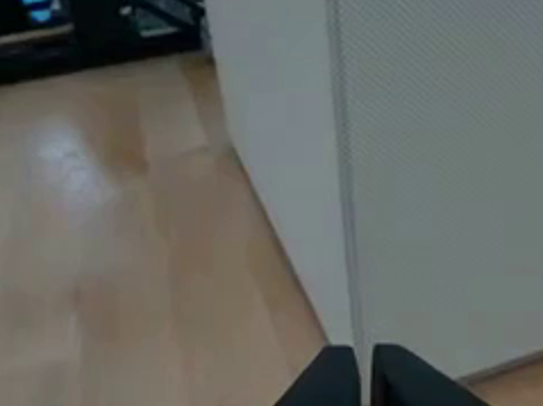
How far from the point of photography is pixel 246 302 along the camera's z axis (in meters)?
0.356

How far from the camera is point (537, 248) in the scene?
25.4 centimetres

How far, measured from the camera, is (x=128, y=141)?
0.546 metres

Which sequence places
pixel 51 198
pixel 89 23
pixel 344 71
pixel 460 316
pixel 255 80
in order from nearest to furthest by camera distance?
pixel 344 71
pixel 460 316
pixel 255 80
pixel 51 198
pixel 89 23

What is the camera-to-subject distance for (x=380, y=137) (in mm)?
216

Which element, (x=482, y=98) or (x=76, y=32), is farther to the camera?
(x=76, y=32)

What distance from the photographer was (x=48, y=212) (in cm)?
46.4

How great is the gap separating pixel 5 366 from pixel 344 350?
274 millimetres

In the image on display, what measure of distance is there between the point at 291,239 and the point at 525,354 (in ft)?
0.371

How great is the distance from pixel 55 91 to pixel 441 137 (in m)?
0.511

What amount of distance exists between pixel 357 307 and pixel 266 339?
3.80 inches

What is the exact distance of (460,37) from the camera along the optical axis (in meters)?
0.208

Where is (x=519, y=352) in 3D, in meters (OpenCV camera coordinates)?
(0.096, 0.058, 0.280)

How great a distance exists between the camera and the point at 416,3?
0.658 ft

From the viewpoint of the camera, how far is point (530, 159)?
0.767 feet

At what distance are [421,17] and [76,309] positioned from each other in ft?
0.790

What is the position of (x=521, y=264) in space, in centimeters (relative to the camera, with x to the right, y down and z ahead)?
(8.8, 2.2, 25.6)

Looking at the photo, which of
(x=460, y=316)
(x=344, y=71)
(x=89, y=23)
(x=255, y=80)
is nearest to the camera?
(x=344, y=71)

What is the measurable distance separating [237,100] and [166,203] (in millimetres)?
83

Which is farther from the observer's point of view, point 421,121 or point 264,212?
point 264,212

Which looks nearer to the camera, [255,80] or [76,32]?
[255,80]

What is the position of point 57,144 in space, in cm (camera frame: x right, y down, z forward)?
(-15.9, -4.3, 55.8)

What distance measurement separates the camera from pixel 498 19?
0.208 meters
